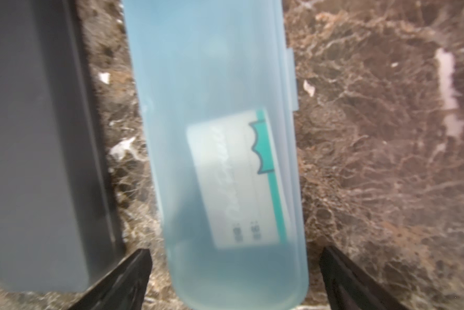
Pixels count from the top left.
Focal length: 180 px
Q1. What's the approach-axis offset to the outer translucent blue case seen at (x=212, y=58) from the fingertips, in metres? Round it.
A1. 0.05

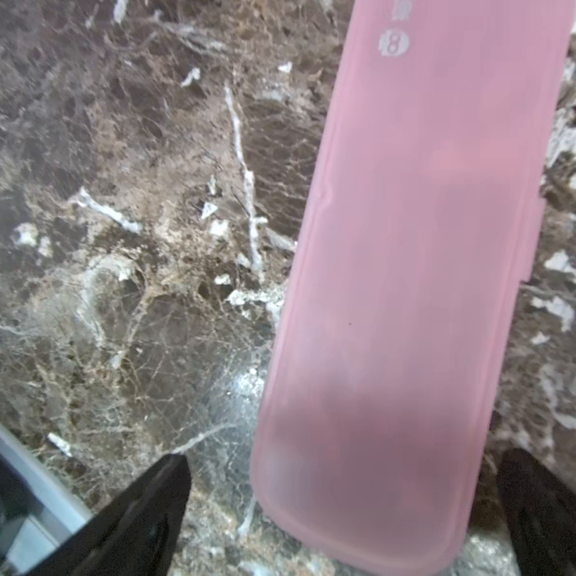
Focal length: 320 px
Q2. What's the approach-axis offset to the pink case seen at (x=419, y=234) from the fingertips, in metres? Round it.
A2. 0.06

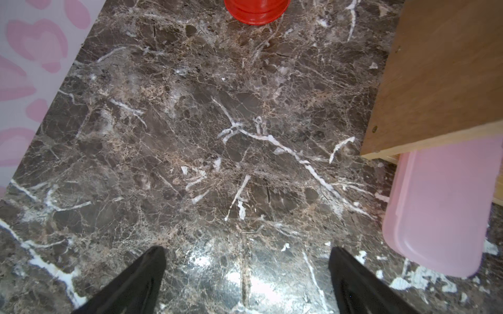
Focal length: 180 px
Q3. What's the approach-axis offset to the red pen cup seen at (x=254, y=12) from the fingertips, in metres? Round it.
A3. 0.20

